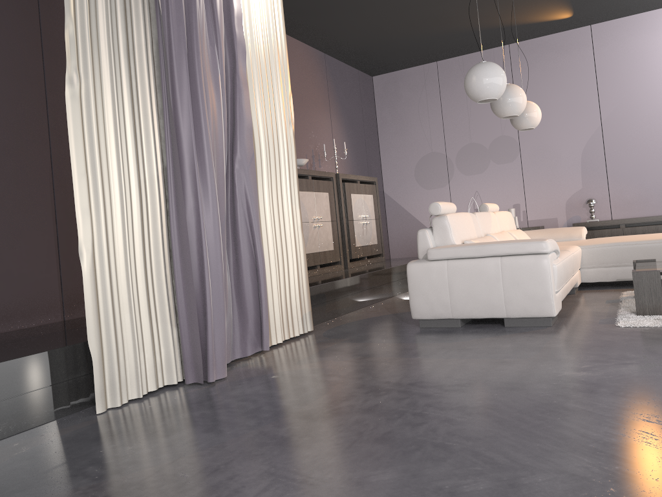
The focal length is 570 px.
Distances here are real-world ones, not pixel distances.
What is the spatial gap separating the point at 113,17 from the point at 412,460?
2.39 metres

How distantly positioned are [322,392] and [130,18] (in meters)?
2.05

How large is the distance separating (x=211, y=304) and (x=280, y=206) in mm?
1177

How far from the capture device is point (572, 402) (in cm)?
205

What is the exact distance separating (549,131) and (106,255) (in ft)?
20.7

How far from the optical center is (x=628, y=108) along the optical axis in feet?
22.9

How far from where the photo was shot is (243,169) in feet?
11.0

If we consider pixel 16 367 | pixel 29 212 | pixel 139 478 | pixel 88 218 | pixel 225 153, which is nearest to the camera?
pixel 139 478

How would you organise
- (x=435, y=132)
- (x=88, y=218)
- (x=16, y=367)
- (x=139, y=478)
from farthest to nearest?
(x=435, y=132) > (x=88, y=218) > (x=16, y=367) > (x=139, y=478)

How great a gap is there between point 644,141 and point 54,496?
719 cm

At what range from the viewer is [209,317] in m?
2.87

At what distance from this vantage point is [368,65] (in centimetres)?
796

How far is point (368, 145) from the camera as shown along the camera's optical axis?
820 cm

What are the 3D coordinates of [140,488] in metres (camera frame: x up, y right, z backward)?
(-0.78, -0.55, -1.65)

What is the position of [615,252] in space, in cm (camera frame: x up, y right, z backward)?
(-28, 244, -491)

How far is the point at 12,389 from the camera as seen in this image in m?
2.32

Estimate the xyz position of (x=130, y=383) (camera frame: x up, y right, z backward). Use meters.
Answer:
(-0.76, -0.93, -2.66)

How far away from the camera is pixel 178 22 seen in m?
2.96

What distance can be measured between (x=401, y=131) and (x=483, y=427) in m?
6.81

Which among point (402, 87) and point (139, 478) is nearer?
point (139, 478)

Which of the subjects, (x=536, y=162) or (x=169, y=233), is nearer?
(x=169, y=233)

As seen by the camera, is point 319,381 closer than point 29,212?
Yes

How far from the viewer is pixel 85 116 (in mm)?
2605
